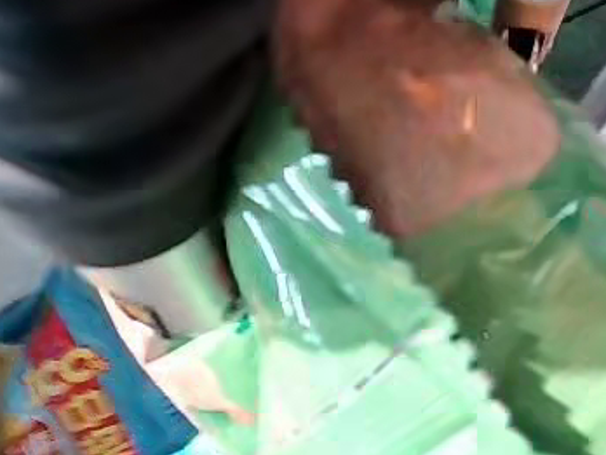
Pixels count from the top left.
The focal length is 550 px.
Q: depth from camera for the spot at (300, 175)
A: 7 centimeters.
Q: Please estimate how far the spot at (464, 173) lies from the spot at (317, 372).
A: 3 centimeters.
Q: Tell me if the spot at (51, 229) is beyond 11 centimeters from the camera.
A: No.
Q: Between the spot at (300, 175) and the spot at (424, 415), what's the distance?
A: 3 centimeters.
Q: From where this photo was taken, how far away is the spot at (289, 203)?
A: 7 centimeters.
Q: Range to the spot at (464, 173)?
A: 7 centimeters.
